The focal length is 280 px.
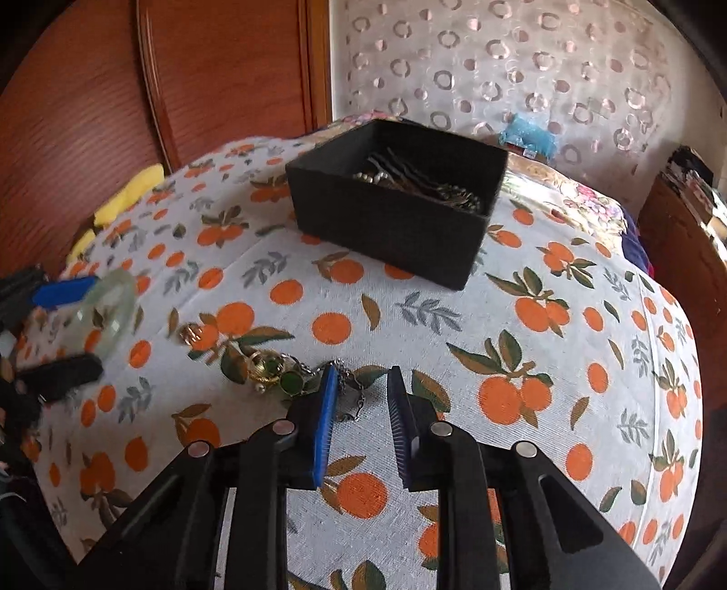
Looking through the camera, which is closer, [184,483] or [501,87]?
[184,483]

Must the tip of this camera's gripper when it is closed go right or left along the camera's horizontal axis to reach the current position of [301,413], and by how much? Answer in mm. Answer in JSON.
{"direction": "left", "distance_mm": 21}

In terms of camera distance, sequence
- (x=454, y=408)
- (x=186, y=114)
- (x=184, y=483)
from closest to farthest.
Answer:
1. (x=184, y=483)
2. (x=454, y=408)
3. (x=186, y=114)

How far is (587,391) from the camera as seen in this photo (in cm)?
12.1

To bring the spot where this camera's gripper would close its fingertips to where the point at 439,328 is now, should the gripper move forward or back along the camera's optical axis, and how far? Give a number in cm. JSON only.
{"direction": "forward", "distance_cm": 2.2}

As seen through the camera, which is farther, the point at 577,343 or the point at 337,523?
the point at 577,343

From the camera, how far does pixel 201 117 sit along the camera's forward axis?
0.649 metres

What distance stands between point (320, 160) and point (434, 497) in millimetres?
217

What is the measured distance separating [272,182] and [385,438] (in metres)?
0.254

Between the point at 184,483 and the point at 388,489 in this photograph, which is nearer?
the point at 184,483

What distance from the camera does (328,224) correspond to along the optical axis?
182mm

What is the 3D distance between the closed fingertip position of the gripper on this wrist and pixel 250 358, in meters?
0.063

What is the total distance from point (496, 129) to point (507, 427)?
2.025 m

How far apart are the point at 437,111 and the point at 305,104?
3.467 ft

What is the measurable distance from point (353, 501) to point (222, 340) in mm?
112

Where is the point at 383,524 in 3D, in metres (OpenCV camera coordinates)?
(0.009, 0.093, 0.092)

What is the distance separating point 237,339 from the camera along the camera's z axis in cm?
14.8

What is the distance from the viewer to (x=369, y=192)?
14.4 cm

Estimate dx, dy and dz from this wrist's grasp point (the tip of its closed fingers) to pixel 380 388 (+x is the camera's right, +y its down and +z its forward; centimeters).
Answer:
(0.8, 0.3, 0.3)

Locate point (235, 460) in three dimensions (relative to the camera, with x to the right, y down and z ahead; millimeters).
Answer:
(-38, 46, 68)

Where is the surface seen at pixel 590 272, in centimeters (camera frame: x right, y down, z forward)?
(19.5, -2.9, 18.0)

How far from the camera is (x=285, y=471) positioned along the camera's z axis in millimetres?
65

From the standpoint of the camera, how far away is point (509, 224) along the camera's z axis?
0.697 feet

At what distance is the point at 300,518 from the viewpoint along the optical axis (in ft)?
0.307

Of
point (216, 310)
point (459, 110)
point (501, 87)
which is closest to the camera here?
point (216, 310)

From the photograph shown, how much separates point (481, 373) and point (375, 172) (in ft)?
0.598

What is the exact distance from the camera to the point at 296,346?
0.146 m
